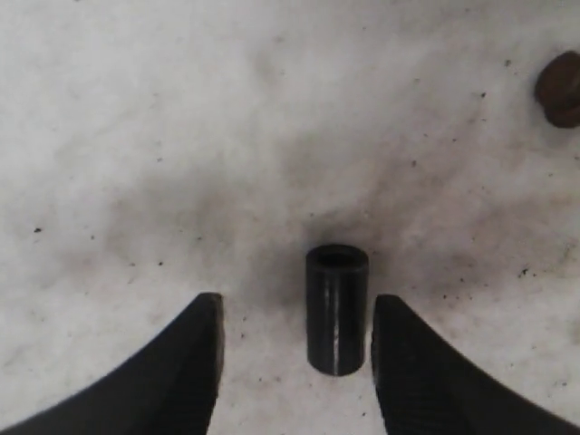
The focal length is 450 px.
Determine the physical width of the black sleeve @ (337, 309).

0.6 inches

how long is the black sleeve @ (337, 309) actually, not in the image
(A) 2.6 inches (B) 1.4 inches (C) 0.5 inches (D) 0.8 inches

B

How far away from the viewer does the black sleeve @ (337, 309) sit?
(A) 4.7 inches (B) 9.1 inches

A

